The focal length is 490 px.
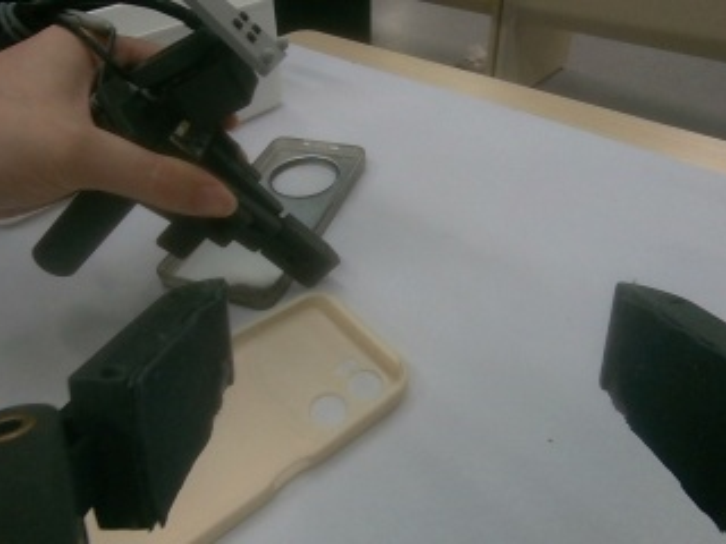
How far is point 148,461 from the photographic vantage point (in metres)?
0.066

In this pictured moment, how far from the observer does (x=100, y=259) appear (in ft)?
1.051

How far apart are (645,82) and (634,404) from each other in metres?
2.454

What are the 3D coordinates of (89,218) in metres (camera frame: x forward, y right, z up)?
(0.248, -0.137, 0.027)

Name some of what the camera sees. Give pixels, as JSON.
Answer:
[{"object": "clear grey case", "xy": [318, 207]}]

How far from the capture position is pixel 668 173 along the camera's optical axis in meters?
0.357

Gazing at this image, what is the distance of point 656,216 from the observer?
32.2cm

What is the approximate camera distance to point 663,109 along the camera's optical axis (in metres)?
1.889

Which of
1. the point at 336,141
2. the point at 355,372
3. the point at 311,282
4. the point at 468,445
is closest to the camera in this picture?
the point at 468,445

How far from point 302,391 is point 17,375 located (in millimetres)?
151

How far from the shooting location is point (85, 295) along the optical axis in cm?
29.6

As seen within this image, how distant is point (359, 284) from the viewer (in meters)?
0.291

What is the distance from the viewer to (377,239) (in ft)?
1.050

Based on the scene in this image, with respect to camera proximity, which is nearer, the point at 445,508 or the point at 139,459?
the point at 139,459

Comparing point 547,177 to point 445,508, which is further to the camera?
point 547,177

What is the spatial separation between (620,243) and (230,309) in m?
0.241

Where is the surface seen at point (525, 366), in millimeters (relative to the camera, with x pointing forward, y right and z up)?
(243, 80, -47)

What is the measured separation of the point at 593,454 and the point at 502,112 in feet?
1.060
